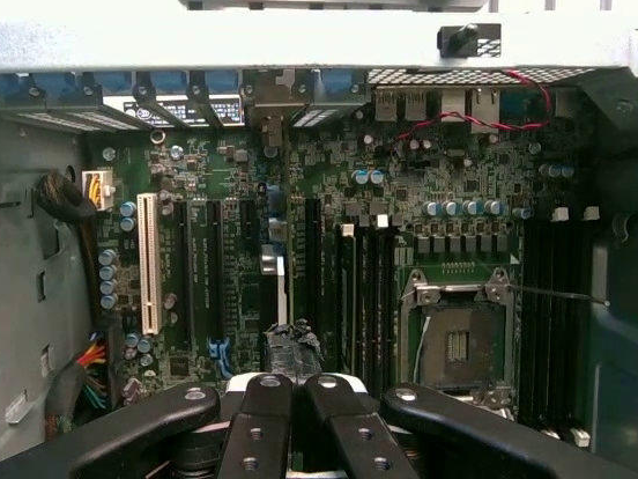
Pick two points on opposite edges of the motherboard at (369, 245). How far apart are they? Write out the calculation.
True size ≈ 27.8 cm
Opposite edges: (99, 237), (524, 251)
Apparent size = √((524 - 99)² + (251 - 237)²) = 425 px
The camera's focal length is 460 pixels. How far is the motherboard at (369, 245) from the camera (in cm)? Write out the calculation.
Distance from the camera = focal length × true size / apparent size = 460 × 27.8 / 425 = 30.1 cm
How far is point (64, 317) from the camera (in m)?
0.256
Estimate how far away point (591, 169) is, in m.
0.296
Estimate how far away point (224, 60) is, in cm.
13.5
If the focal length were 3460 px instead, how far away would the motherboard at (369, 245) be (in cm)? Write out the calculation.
Distance from the camera = focal length × true size / apparent size = 3460 × 27.8 / 425 = 226.3 cm
